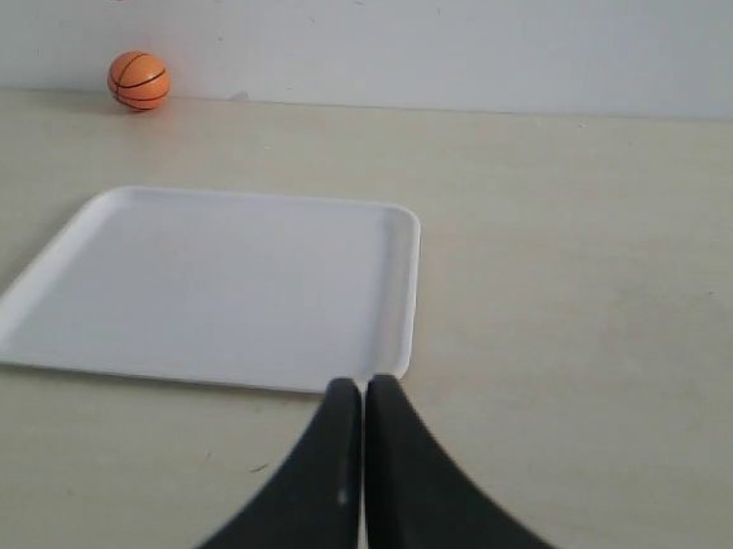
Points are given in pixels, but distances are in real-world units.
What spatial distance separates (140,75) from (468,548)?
2.128 ft

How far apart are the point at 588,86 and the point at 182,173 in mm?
402

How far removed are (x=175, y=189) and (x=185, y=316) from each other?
15.5cm

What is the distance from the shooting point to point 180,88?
68.0 cm

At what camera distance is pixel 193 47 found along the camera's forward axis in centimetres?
64.8

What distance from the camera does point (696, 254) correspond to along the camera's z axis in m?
0.457

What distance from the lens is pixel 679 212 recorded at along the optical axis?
0.500 m

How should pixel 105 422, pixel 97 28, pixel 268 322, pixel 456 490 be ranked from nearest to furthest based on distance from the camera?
pixel 456 490 → pixel 105 422 → pixel 268 322 → pixel 97 28

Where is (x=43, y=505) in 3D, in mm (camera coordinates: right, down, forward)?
(-152, 108, 298)

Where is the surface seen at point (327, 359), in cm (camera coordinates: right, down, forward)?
(-2.3, 5.0, 37.0)

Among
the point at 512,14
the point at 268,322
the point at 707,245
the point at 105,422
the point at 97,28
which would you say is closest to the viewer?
the point at 105,422

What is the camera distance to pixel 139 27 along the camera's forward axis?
25.27 inches

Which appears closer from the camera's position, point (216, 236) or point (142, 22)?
point (216, 236)

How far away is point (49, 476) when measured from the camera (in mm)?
310

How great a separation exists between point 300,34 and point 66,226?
304 mm

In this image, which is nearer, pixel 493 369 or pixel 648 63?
pixel 493 369

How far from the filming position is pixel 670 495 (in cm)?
30.3

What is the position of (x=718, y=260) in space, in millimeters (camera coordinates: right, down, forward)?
(251, -10, 450)

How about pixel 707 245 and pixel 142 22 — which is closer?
pixel 707 245

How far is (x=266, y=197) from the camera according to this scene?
509mm

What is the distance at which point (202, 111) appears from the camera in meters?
0.656

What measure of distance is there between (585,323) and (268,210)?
25.4cm
